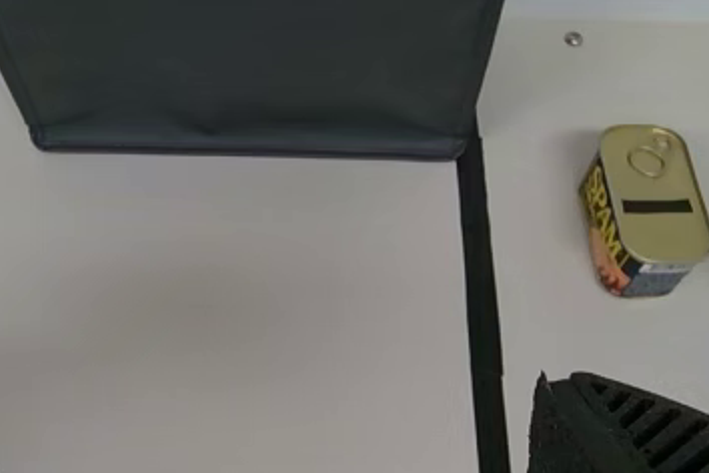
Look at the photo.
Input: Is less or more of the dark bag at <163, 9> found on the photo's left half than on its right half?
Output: more
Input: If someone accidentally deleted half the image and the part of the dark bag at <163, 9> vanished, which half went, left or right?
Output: left
